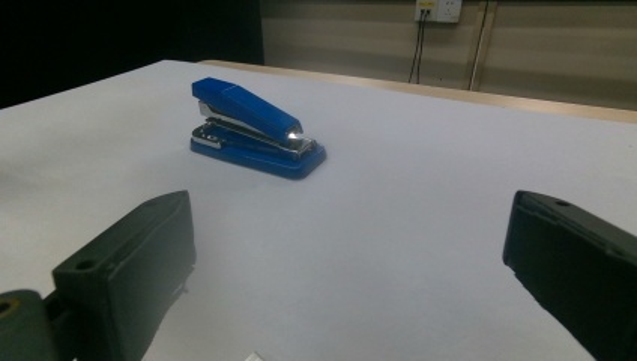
Question: The stapler at [248, 136] is how far from the camera in millimetres? No need to be exact. Format: JSON
Answer: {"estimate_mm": 289}

Question: Looking at the stapler at [248, 136], how wide is it in millimetres? No need to be exact. Format: JSON
Answer: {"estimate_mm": 59}

